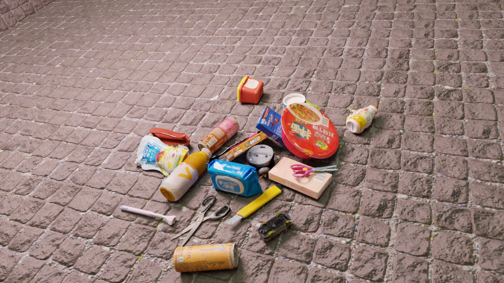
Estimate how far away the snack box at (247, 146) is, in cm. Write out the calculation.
Endpoints: (226, 159), (265, 134)
True span ≈ 14.4 cm
Apparent span = sqrt((265 - 226)^2 + (159 - 134)^2) = 46 px
Focal length ≈ 360 px
Distance from the camera = focal length * true span / apparent span = 360 * 14.4 / 46 = 112.7 cm
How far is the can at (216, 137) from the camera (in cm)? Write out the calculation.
Endpoints: (199, 149), (234, 119)
True span ≈ 15.1 cm
Apparent span = sqrt((234 - 199)^2 + (149 - 119)^2) = 46 px
Distance from the camera = focal length * true span / apparent span = 360 * 15.1 / 46 = 118.2 cm
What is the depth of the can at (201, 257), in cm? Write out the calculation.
Endpoints: (172, 260), (238, 255)
True span ≈ 15.5 cm
Apparent span = sqrt((238 - 172)^2 + (260 - 255)^2) = 66 px
Distance from the camera = focal length * true span / apparent span = 360 * 15.5 / 66 = 84.5 cm
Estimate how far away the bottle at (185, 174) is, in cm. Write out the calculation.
Endpoints: (209, 150), (164, 197)
True span ≈ 19.2 cm
Apparent span = sqrt((209 - 164)^2 + (197 - 150)^2) = 65 px
Distance from the camera = focal length * true span / apparent span = 360 * 19.2 / 65 = 106.3 cm
